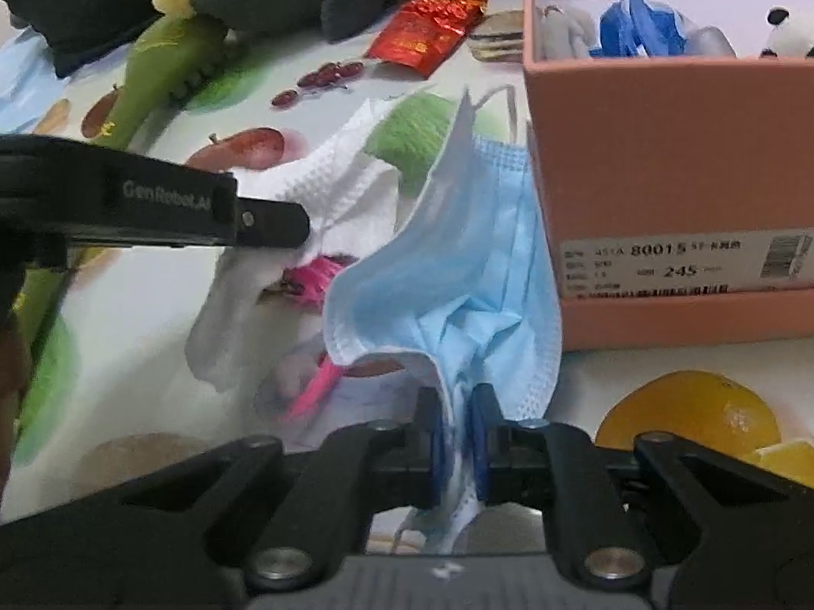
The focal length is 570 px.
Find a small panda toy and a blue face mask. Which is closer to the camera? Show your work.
Small panda toy: pixel (801, 40), depth ≈ 23.2 cm
Blue face mask: pixel (464, 281), depth ≈ 16.5 cm
Comparison: 16.5 < 23.2
Closer to the camera: blue face mask
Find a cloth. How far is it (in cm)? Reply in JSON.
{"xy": [350, 182], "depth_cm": 23.4}
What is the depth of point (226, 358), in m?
0.240
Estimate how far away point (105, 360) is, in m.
0.259
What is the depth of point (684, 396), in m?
0.189
